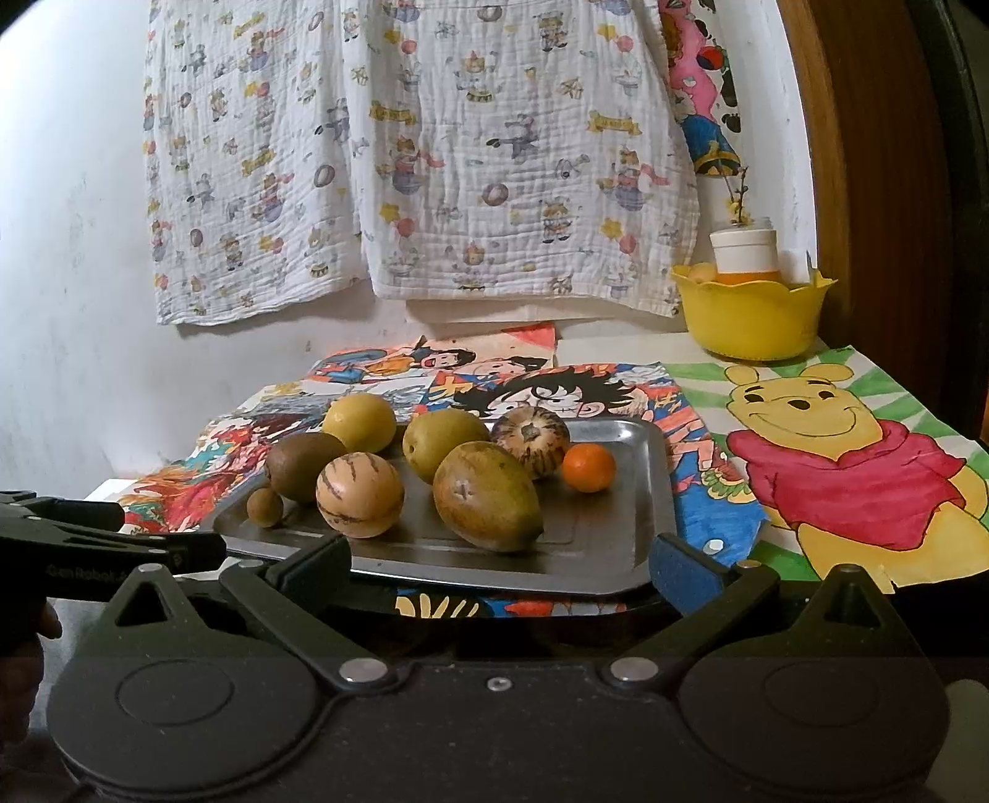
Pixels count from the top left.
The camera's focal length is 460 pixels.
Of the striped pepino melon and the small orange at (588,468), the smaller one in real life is the small orange.
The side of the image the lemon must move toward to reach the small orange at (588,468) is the right.
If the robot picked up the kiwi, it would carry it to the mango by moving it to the right in the frame.
